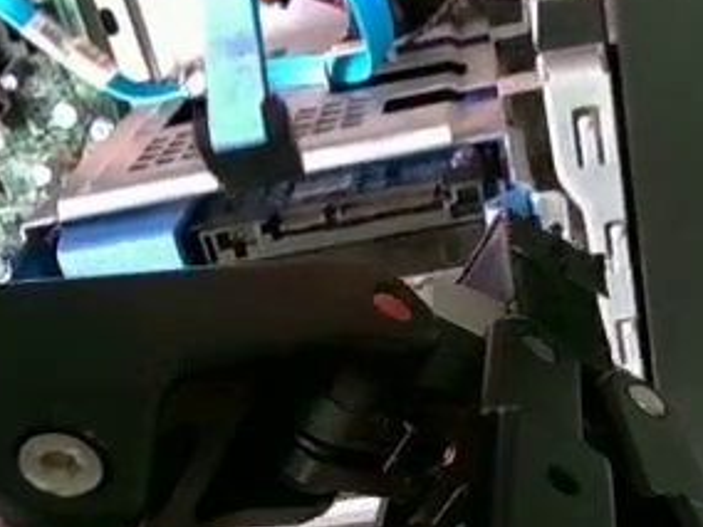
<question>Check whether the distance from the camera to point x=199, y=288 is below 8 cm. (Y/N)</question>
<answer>N</answer>
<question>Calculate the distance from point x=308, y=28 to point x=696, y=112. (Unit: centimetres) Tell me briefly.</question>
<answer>18.7 cm or so.</answer>
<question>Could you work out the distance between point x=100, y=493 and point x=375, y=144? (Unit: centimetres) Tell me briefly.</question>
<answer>Estimated: 15.0 cm.</answer>
